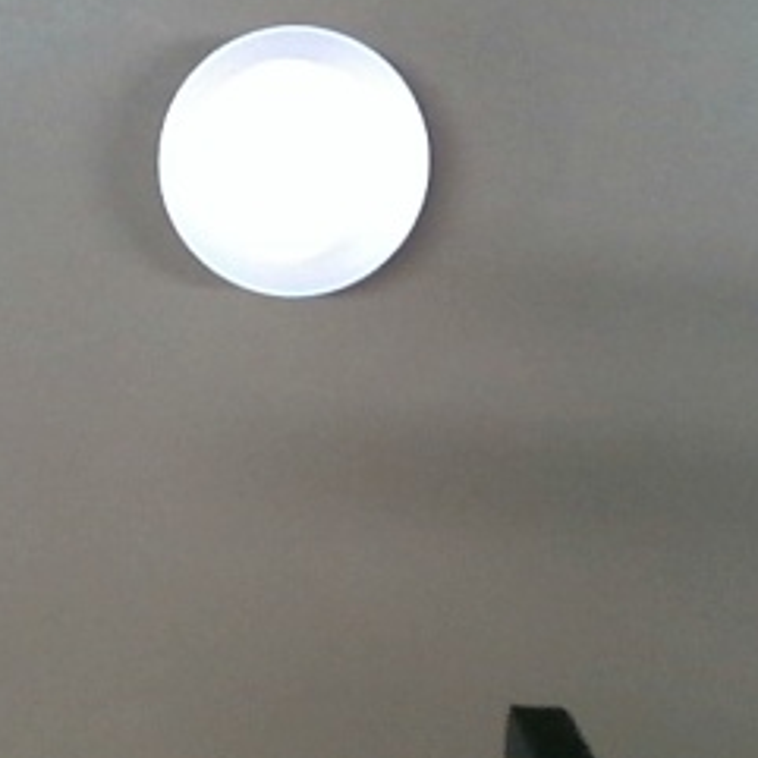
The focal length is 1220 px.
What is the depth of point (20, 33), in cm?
57.8
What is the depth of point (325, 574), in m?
0.61
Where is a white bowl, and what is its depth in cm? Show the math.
Pixel: (294, 161)
Opposite edges: (158, 161), (429, 161)
Span in the image = 429 - 158 = 271 px
Physical span ≈ 12.4 cm
Depth = focal length * physical span / span in the image = 1220 * 12.4 / 271 = 55.8 cm
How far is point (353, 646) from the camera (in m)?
0.62
